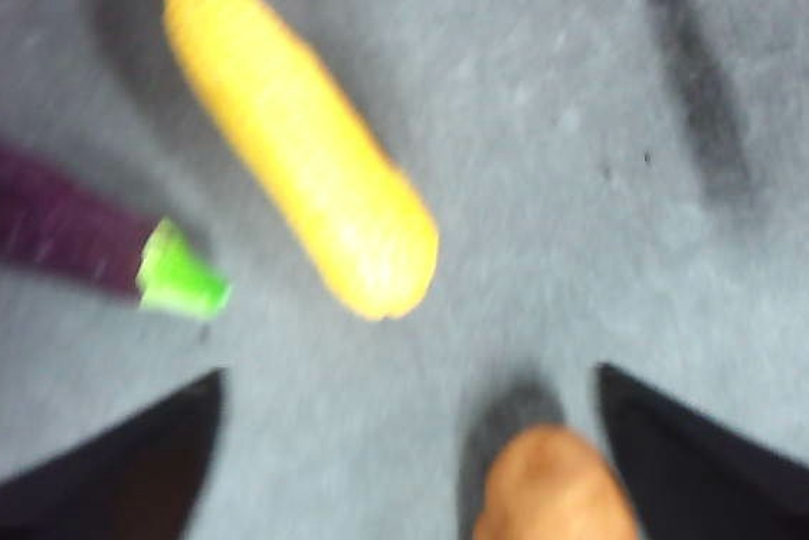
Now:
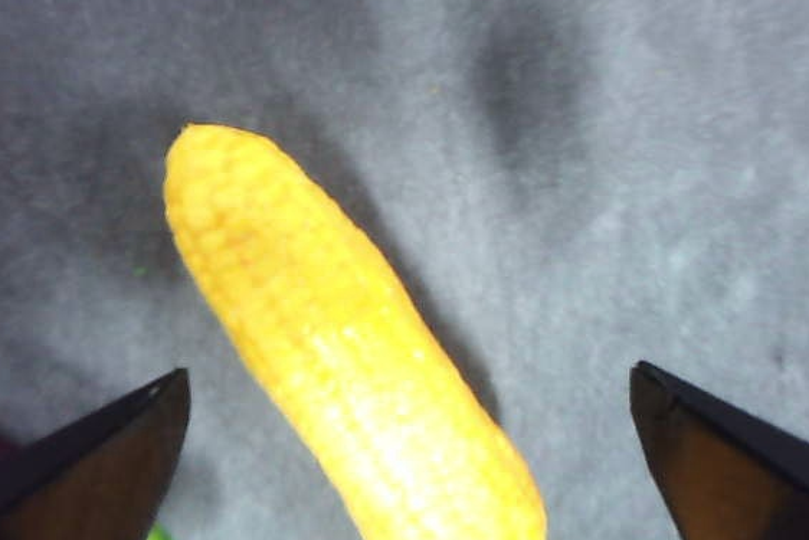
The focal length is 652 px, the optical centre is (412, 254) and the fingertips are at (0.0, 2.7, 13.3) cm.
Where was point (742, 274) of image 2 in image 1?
[567, 109]
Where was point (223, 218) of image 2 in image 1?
[205, 19]
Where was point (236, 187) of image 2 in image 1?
[212, 1]
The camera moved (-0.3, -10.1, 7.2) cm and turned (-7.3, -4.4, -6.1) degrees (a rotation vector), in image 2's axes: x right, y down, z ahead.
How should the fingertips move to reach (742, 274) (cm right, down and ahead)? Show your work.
Match in image 1: (567, 109)
Lens distortion: small
Without the rotation = (567, 109) rotated by (7.3, 4.4, 6.1) degrees = (648, 36)
Parallax in y = 36 − 274 = -238 px
Pixels from centre = 36 − 254 = -218 px
Depth = (focal length × move down − pixels from centre × move ahead) ÷ parallax = (652 × (-10.1) − (-218) × 7.2) ÷ (-238) = (-6585.2 − (-1569.6)) ÷ (-238) = -5015.6 ÷ (-238) = 21.1 cm
Right of the camera = (x − centre x) × depth ÷ focal length = (742 − 412) × 21.1 ÷ 652 = 10.7 cm
Down from the camera = (y − centre y) × depth ÷ focal length = (274 − 254) × 21.1 ÷ 652 = 0.6 cm
From the fingertips = (right, down, depth) − fingertips = (10.7, 0.6, 21.1) − (0.0, 2.7, 13.3) = (10.7, -2.1, 7.8) cm
Between the fingers? no
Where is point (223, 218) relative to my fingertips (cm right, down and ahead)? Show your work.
Match in image 1: (205, 19)
Lens distortion: small
Without the rotation = (205, 19) rotated by (7.3, 4.4, 6.1) degrees = (280, -93)
Parallax in y = -93 − 218 = -311 px
Pixels from centre = -93 − 254 = -347 px
Depth = (focal length × move down − pixels from centre × move ahead) ÷ parallax = (652 × (-10.1) − (-347) × 7.2) ÷ (-311) = (-6585.2 − (-2498.4)) ÷ (-311) = -4086.8 ÷ (-311) = 13.1 cm
Right of the camera = (x − centre x) × depth ÷ focal length = (223 − 412) × 13.1 ÷ 652 = -3.8 cm
Down from the camera = (y − centre y) × depth ÷ focal length = (218 − 254) × 13.1 ÷ 652 = -0.7 cm
From the fingertips = (right, down, depth) − fingertips = (-3.8, -0.7, 13.1) − (0.0, 2.7, 13.3) = (-3.8, -3.4, -0.2) cm
Between the fingers? no
